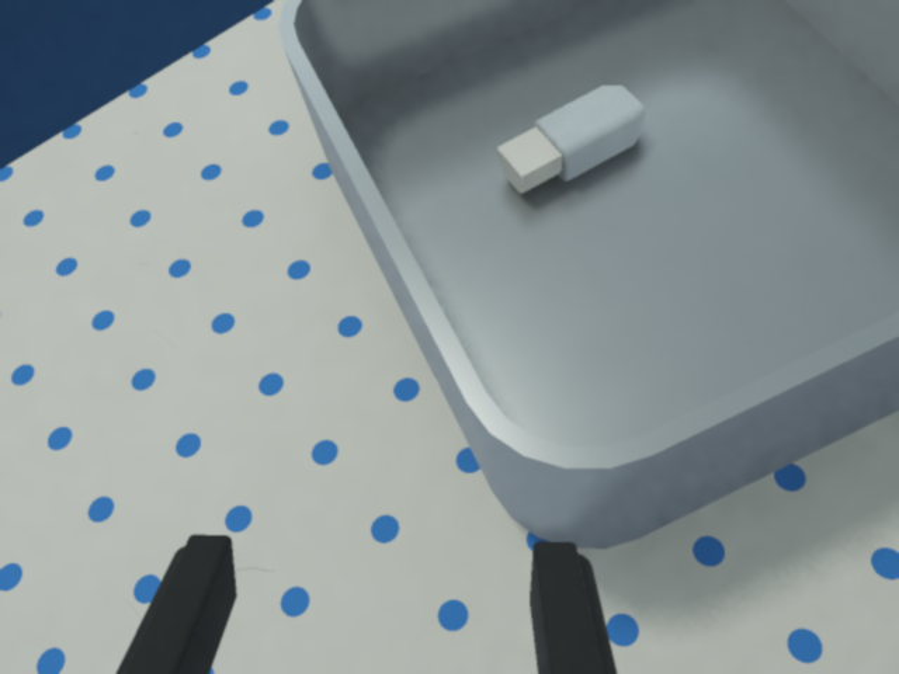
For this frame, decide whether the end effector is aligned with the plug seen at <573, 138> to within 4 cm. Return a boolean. false
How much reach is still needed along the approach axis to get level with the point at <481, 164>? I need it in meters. Approx. 0.199 m.
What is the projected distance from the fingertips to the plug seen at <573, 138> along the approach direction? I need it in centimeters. Estimated 18.1 cm.
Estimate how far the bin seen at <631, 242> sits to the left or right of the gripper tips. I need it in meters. Roughly 0.071 m to the right.
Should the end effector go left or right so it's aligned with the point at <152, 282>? For the point at <152, 282>, it's left.
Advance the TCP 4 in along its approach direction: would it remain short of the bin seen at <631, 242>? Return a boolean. true
